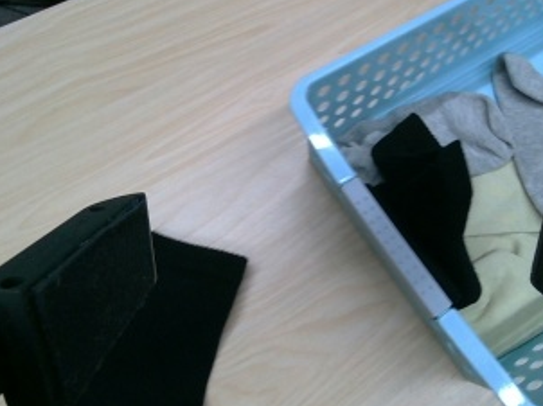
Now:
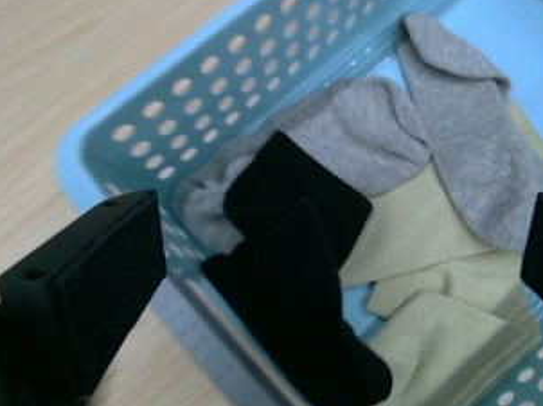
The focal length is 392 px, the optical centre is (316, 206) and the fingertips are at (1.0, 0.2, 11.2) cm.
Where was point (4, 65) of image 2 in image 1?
[204, 44]
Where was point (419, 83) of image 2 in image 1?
[508, 103]
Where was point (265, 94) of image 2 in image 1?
[397, 91]
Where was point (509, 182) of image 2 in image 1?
out of view
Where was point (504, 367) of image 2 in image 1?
out of view
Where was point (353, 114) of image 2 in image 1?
[457, 116]
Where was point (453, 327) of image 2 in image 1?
[520, 278]
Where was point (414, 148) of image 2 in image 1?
[501, 147]
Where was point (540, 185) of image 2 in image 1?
out of view
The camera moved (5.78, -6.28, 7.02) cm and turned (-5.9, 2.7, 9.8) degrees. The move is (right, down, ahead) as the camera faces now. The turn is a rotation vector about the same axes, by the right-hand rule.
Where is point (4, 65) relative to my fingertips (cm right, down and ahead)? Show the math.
Same point in image 1: (204, 44)
Lens distortion: small
With the camera's turn undone = (204, 44) rotated by (5.9, -2.7, -9.8) degrees = (146, 16)
Shift in x = 146 - 4 = 142 px
Pixels from centre = 146 - 316 = -170 px
Depth = (focal length · move right - pixels from centre · move ahead) / shift = (392 · 5.78 - (-170) · 7.02) / 142 = (2265.76 - (-1193.4)) / 142 = 3459.16 / 142 = 24.4 cm
Right of the camera ≈ -19.7 cm
Down from the camera ≈ -8.9 cm
From the fingertips = (right, down, depth) - fingertips = (-19.7, -8.9, 24.4) - (1.0, 0.2, 11.2) = (-20.7, -9.1, 13.2) cm
If I closed now, would that point be between the fingertips? no
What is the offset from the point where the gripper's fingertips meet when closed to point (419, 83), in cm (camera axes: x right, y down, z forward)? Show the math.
Same point in image 1: (508, 103)
Lens distortion: small
With the camera's turn undone = (508, 103) rotated by (5.9, -2.7, -9.8) degrees = (468, 31)
Shift in y = 31 - 83 = -52 px
Pixels from centre = 31 - 206 = -175 px
Depth = (focal length · move down - pixels from centre · move ahead) / shift = (392 · (-6.28) - (-175) · 7.02) / (-52) = (-2461.76 - (-1228.5)) / (-52) = -1233.26 / (-52) = 23.7 cm
Right of the camera = (x - centre x) · depth / focal length = (419 - 316) · 23.7 / 392 = 6.2 cm
Down from the camera = (y - centre y) · depth / focal length = (83 - 206) · 23.7 / 392 = -7.4 cm
From the fingertips = (right, down, depth) - fingertips = (6.2, -7.4, 23.7) - (1.0, 0.2, 11.2) = (5.2, -7.6, 12.5) cm
If I closed now, would that point be between the fingertips? no
